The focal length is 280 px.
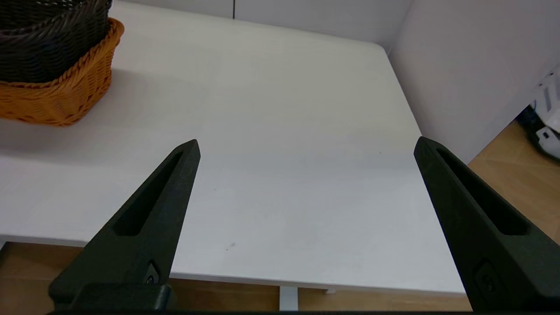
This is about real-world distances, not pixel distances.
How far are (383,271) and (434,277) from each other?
0.06 meters

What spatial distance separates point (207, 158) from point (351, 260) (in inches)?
8.56

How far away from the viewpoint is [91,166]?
1.121 ft

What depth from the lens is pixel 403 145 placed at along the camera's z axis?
446 mm

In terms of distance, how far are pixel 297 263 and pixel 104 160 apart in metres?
0.27

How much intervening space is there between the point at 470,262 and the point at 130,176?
35.1cm

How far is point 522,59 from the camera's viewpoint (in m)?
0.34

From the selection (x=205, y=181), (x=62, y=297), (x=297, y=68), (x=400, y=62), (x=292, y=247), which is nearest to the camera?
(x=62, y=297)

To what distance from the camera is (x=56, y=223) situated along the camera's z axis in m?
0.29

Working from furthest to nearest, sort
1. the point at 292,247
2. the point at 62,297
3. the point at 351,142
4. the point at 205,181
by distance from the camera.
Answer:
the point at 351,142 > the point at 205,181 > the point at 292,247 > the point at 62,297

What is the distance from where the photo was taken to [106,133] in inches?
14.93

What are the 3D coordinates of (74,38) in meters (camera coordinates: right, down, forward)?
(-0.244, -0.143, 0.331)

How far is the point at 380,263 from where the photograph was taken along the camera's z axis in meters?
0.31

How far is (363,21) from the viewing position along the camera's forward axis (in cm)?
64.7

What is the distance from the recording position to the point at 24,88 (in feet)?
0.99

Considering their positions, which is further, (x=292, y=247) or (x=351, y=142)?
(x=351, y=142)

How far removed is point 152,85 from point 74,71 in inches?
5.31

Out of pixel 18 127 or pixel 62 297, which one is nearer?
pixel 62 297

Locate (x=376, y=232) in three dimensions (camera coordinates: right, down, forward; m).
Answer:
(0.114, 0.088, 0.336)

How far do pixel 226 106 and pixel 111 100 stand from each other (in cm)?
17.1

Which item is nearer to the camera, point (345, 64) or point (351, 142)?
point (351, 142)

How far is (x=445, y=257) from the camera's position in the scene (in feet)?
1.06

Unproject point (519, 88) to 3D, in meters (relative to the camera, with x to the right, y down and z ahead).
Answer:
(0.291, -0.086, 0.342)
